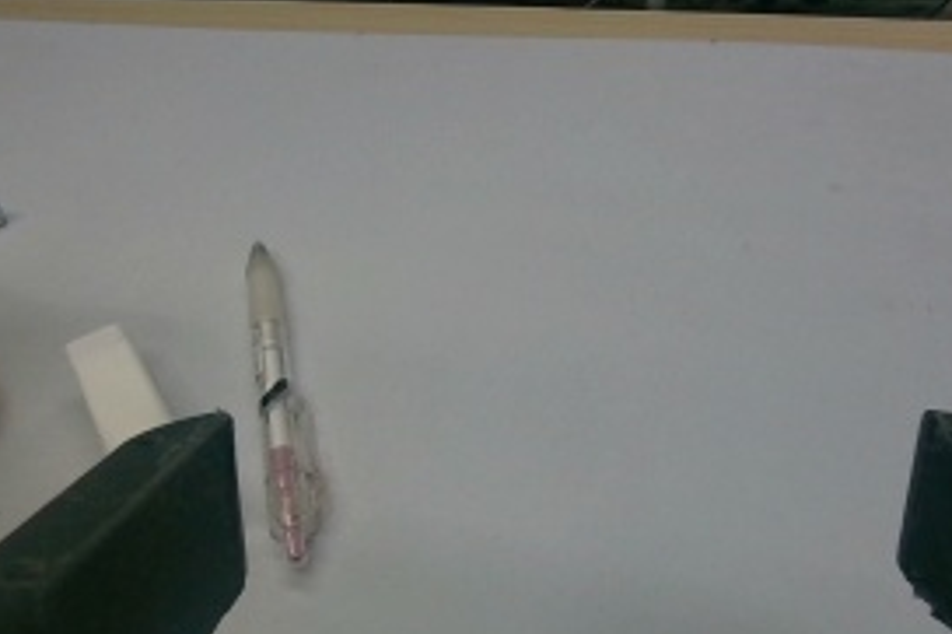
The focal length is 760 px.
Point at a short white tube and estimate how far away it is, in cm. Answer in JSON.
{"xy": [117, 383], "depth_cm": 22.9}
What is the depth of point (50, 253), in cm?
31.5
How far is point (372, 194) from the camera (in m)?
0.32
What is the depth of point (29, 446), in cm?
24.0
